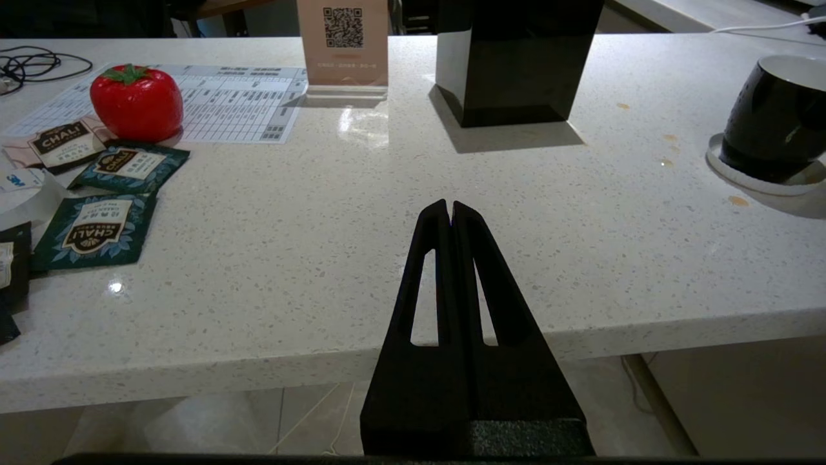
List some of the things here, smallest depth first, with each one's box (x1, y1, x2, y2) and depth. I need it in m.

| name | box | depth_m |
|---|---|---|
| green tea packet | [31, 194, 156, 271] | 0.337 |
| black cup | [721, 56, 826, 183] | 0.377 |
| green tea packet | [70, 141, 190, 194] | 0.394 |
| red tomato | [90, 64, 183, 143] | 0.407 |
| white coaster | [706, 133, 826, 196] | 0.413 |
| black box | [436, 0, 604, 127] | 0.440 |
| QR code sign | [323, 7, 364, 48] | 0.501 |

